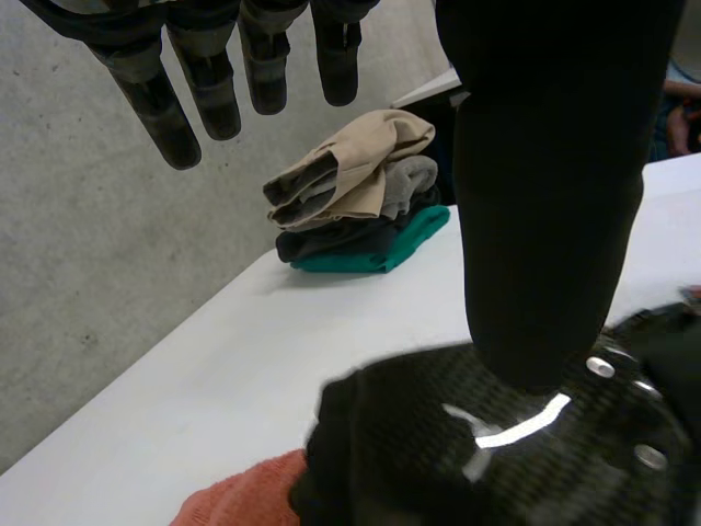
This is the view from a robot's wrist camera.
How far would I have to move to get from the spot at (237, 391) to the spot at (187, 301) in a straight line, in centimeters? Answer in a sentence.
From the spot at (237, 391) to the spot at (187, 301) it is 36.7 cm.
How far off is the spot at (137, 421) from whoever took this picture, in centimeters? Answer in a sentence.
The camera is separated from the spot at (137, 421) by 50.8 cm.
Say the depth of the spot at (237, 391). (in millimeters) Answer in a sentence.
The spot at (237, 391) has a depth from the camera of 479 mm.
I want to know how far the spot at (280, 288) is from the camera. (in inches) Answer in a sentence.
The spot at (280, 288) sits 28.4 in from the camera.
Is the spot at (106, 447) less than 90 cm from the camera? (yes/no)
yes
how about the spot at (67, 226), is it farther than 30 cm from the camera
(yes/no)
yes
